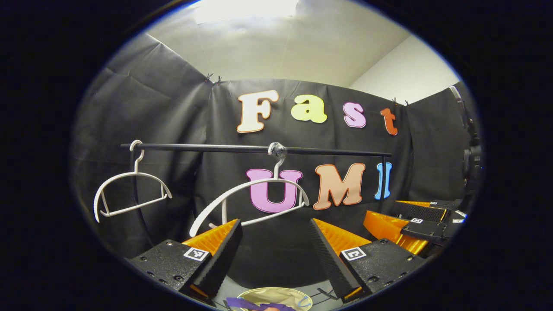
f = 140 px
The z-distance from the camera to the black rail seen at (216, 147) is 10.4 inches.
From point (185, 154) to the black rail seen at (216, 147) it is 19.3 inches.
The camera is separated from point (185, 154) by 23.9 inches.
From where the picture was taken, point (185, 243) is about 2.8 inches away.
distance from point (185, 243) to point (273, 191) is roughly 24.1 inches
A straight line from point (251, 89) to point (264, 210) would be 35.6 inches long.
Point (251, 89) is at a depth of 34.6 inches.
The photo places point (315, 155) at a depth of 27.3 inches.
